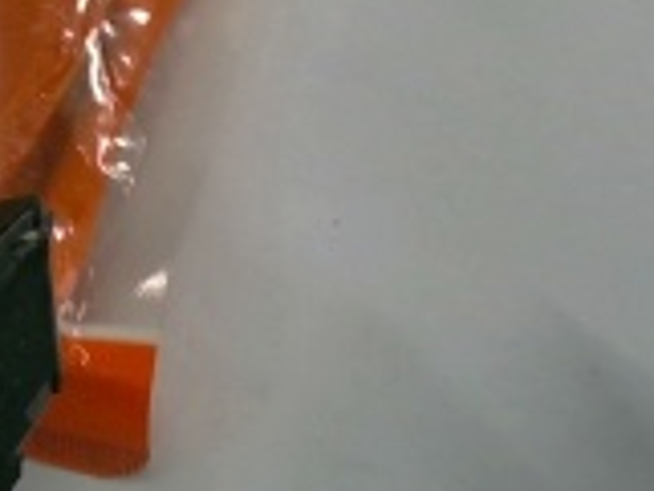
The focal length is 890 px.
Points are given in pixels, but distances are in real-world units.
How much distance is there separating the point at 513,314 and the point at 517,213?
18 millimetres

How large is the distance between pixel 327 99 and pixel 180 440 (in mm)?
64

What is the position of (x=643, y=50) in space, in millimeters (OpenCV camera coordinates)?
(59, -36, 160)

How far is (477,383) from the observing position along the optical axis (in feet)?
0.445

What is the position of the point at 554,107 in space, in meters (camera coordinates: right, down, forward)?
(0.041, -0.025, 0.156)

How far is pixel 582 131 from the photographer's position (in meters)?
0.153

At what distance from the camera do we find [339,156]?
0.506ft

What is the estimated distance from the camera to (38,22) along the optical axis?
0.462 feet

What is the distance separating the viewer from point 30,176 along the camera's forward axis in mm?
133

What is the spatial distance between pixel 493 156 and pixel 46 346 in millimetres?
88

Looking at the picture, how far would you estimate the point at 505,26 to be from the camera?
164mm

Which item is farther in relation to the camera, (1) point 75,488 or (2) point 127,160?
(2) point 127,160

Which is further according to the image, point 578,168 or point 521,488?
point 578,168

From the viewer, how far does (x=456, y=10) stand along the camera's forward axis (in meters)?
0.166

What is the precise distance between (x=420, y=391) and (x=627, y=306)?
0.118 feet

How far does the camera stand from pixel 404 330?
140mm

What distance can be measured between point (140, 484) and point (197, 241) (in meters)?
0.040

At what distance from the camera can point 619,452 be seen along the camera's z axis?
0.130 metres

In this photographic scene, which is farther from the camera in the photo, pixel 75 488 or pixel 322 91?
pixel 322 91

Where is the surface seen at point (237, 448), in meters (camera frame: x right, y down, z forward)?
(-0.013, 0.030, 0.134)
